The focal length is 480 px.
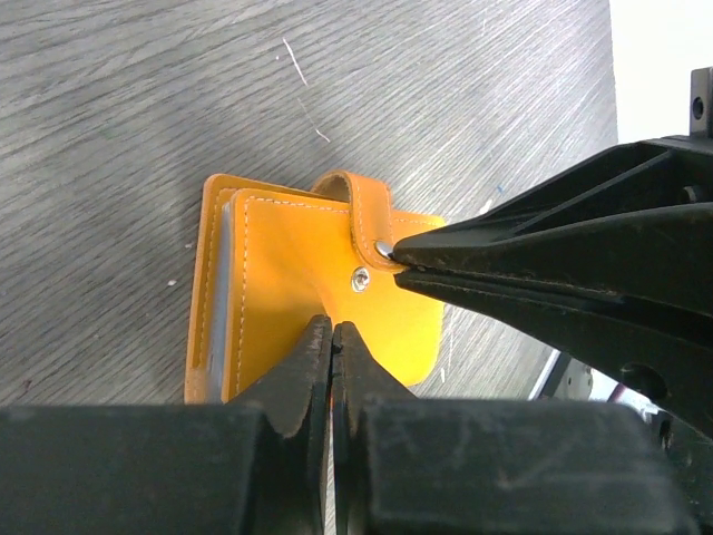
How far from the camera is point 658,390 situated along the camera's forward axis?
9.8 cm

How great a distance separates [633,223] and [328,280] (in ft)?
0.275

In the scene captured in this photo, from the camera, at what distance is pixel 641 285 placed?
0.313ft

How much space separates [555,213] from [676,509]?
0.110m

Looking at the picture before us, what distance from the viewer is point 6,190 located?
4.07 inches

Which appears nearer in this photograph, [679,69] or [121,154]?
[121,154]

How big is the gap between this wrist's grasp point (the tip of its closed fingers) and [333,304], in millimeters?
8

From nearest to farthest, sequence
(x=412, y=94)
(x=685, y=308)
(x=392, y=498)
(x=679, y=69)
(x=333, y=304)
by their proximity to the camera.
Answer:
(x=392, y=498) < (x=685, y=308) < (x=333, y=304) < (x=412, y=94) < (x=679, y=69)

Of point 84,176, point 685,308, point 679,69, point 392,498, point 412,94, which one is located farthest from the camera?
point 679,69

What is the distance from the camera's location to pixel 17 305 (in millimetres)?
107

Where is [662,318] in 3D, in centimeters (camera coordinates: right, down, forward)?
(6.0, 1.0, 9.6)

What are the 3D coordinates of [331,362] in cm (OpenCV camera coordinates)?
(-0.6, 2.1, 10.5)

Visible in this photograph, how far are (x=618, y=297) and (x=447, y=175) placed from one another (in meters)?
0.148

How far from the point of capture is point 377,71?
0.643ft

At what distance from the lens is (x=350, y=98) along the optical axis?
0.607 ft

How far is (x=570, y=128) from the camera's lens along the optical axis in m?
0.371

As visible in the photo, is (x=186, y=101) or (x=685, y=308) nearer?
(x=685, y=308)

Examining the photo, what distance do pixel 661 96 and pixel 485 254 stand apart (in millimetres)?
436

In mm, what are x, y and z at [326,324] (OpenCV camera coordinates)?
(-8, 16, 134)

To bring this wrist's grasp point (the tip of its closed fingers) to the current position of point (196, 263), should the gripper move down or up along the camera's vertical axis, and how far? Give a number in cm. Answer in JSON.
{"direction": "up", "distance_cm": 2.0}

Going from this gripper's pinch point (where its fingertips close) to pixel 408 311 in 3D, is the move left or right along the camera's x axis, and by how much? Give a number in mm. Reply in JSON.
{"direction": "right", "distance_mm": 28}

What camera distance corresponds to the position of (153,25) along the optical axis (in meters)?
0.125

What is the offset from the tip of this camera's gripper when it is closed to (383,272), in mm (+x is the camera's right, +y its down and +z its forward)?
(17, -17, 11)

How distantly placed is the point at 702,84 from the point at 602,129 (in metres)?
0.338

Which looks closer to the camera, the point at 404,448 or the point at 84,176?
the point at 404,448

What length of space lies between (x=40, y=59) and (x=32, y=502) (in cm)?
11.2

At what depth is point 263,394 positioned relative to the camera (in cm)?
8.4
